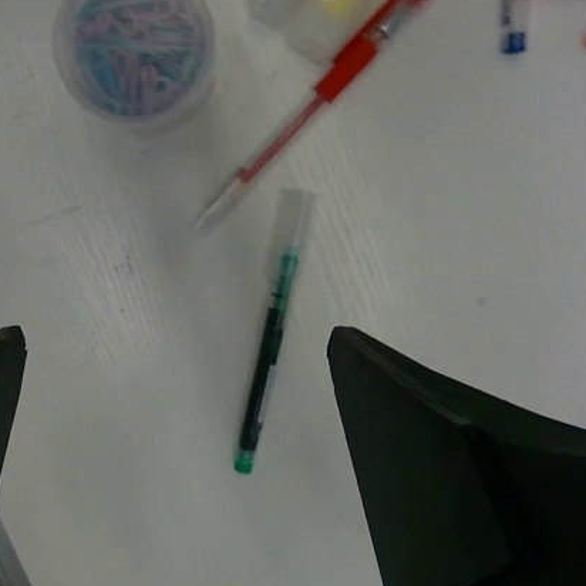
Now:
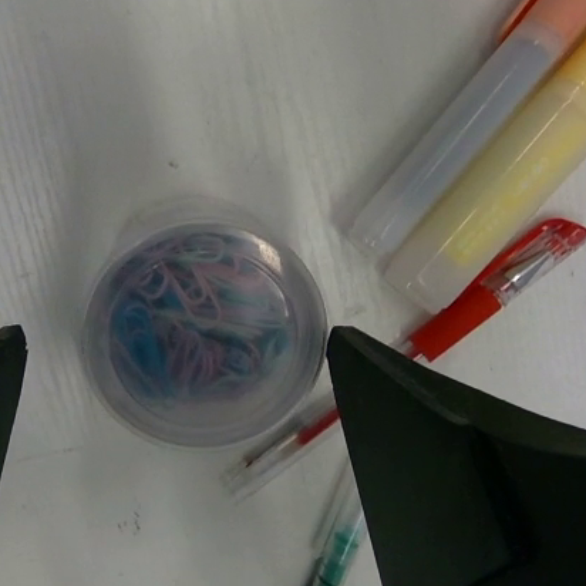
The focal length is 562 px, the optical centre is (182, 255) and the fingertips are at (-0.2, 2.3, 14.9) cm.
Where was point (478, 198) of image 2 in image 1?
out of view
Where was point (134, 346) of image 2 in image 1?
[97, 73]
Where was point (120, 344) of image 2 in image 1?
[88, 73]
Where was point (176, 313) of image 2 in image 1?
[121, 46]
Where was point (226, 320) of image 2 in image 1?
[155, 46]
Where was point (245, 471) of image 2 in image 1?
[205, 214]
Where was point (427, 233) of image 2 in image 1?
out of view
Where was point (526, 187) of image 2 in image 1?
out of view
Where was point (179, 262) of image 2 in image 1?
[119, 10]
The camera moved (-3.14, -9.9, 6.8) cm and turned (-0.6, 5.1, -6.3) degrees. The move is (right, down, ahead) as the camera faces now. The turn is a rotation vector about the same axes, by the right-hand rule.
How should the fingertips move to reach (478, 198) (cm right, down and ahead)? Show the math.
Match in image 1: out of view, so can't triangulate
Depth by eye ≈ 16.9 cm
Right of the camera = (x - centre x) × depth / focal length = (478 - 182) × 16.9 / 562 = 8.9 cm
Down from the camera = (y - centre y) × depth / focal length = (198 - 255) × 16.9 / 562 = -1.7 cm
Offset = (right, down, depth) - fingertips = (8.9, -1.7, 16.9) - (-0.2, 2.3, 14.9) = (9.1, -4.0, 2.0) cm
Is that point where the fingertips would close? no
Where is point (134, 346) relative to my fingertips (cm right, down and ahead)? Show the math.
Match in image 1: (97, 73)
Lens distortion: small
Without the rotation = (97, 73) rotated by (0.6, -5.1, 6.3) degrees = (66, 52)
Disparity in y = 52 - 346 = -294 px
Pixels from centre = 52 - 255 = -203 px
Depth = (focal length × move down - pixels from centre × move ahead) / disparity = (562 × (-9.9) - (-203) × 6.8) / (-294) = (-5563.8 - (-1380.4)) / (-294) = -4183.4 / (-294) = 14.2 cm
Right of the camera = (x - centre x) × depth / focal length = (134 - 182) × 14.2 / 562 = -1.2 cm
Down from the camera = (y - centre y) × depth / focal length = (346 - 255) × 14.2 / 562 = 2.3 cm
Offset = (right, down, depth) - fingertips = (-1.2, 2.3, 14.2) - (-0.2, 2.3, 14.9) = (-1.0, 0.0, -0.7) cm
Is that point where the fingertips would close? yes
